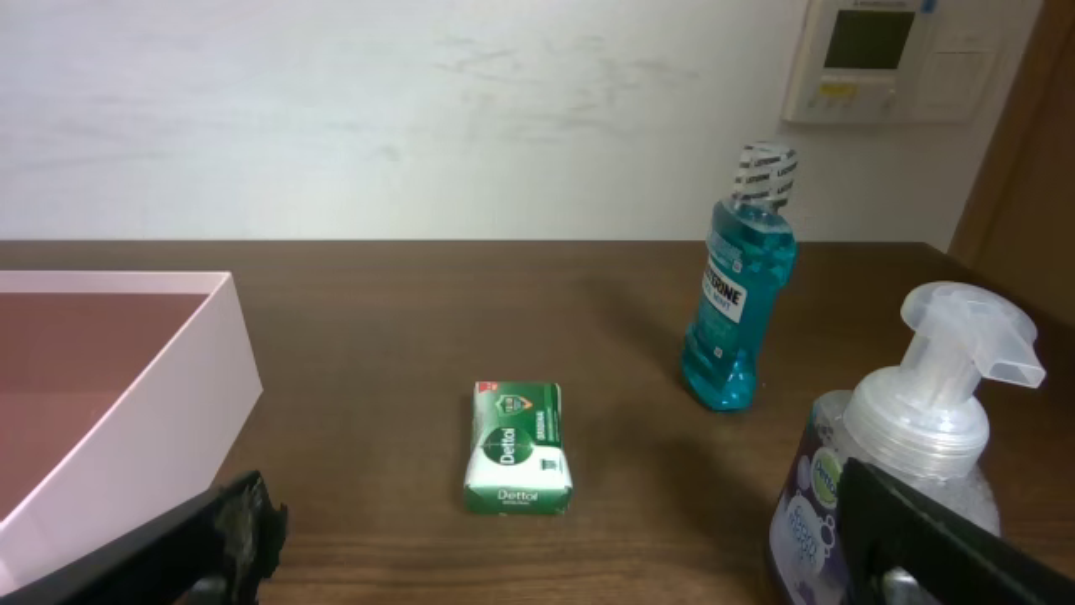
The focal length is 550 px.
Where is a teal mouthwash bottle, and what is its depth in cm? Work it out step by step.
Position in the image: (751, 241)
Endpoints: (716, 410), (773, 145)
Apparent span = √((773 − 716)² + (410 − 145)²) = 271 px
Real span ≈ 17.6 cm
Depth = focal length × real span / apparent span = 550 × 17.6 / 271 = 35.7 cm
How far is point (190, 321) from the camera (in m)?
0.278
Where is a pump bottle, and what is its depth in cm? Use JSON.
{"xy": [909, 426], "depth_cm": 19.2}
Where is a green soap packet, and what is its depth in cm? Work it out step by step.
Position in the image: (516, 484)
Endpoints: (472, 447), (561, 447)
Apparent span = 561 − 472 = 89 px
Real span ≈ 4.9 cm
Depth = focal length × real span / apparent span = 550 × 4.9 / 89 = 30.3 cm
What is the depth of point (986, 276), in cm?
63.3
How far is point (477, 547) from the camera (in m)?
0.279
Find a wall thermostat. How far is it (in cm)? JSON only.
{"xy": [897, 56], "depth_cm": 56.1}
